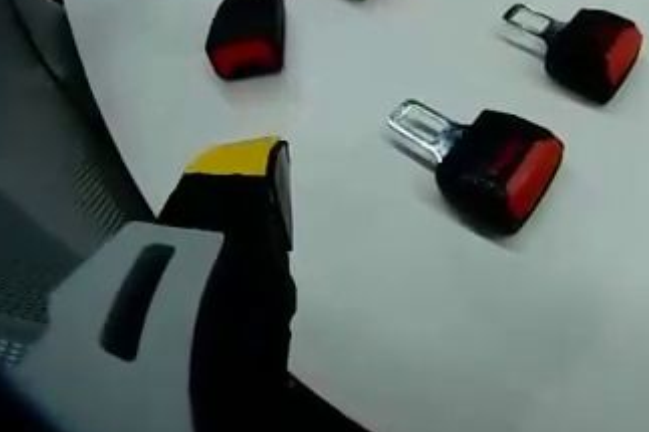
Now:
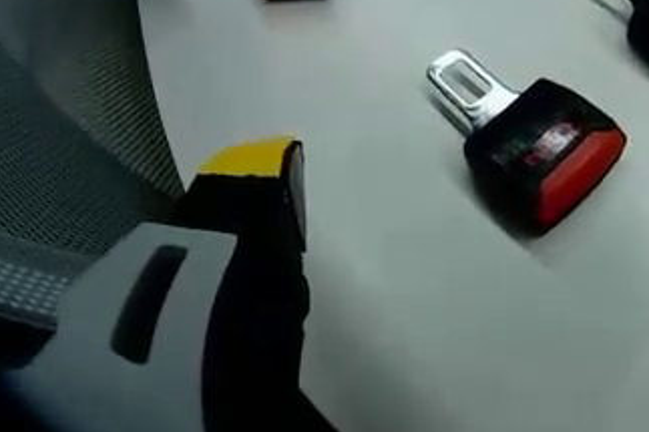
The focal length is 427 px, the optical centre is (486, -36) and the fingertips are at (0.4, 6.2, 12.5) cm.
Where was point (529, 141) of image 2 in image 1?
[490, 156]
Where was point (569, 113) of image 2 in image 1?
[516, 131]
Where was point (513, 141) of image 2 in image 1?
[477, 159]
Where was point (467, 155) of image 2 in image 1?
[437, 182]
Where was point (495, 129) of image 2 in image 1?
[458, 155]
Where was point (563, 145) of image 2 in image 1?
[518, 156]
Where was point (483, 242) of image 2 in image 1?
[461, 248]
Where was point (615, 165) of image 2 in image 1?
[560, 167]
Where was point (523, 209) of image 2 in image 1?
[494, 214]
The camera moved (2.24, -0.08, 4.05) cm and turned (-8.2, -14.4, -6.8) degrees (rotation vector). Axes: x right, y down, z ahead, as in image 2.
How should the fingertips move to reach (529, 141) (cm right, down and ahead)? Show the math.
Match in image 1: (490, 156)
Lens distortion: too large to triangulate
Depth ~ 14.4 cm
Right of the camera ~ 1.6 cm
Down from the camera ~ 6.4 cm
Offset = (right, down, depth) - fingertips = (1.6, 6.4, 14.4) - (0.4, 6.2, 12.5) = (1.2, 0.2, 1.9) cm
Between the fingers? no
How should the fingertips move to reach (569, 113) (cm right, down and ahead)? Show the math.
Match in image 1: (516, 131)
Lens distortion: too large to triangulate
Depth ~ 15.0 cm
Right of the camera ~ 3.1 cm
Down from the camera ~ 5.6 cm
Offset = (right, down, depth) - fingertips = (3.1, 5.6, 15.0) - (0.4, 6.2, 12.5) = (2.7, -0.6, 2.5) cm
Between the fingers? no
